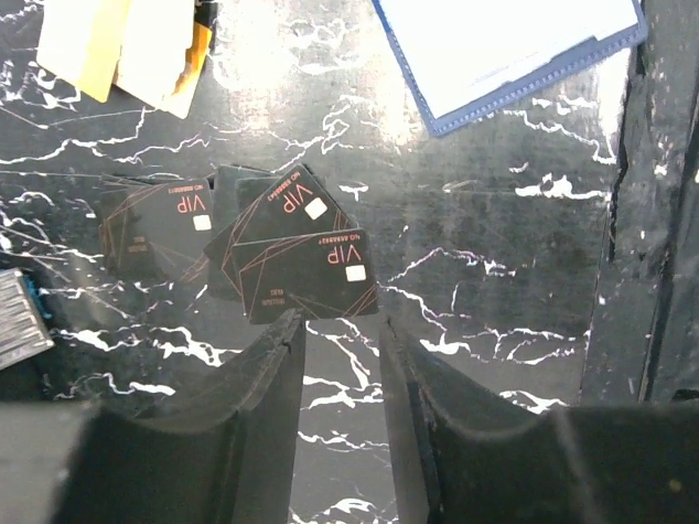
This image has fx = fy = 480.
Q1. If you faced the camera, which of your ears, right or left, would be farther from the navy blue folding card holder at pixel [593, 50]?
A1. right

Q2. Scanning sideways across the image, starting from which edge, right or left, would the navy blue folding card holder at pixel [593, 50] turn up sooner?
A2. right

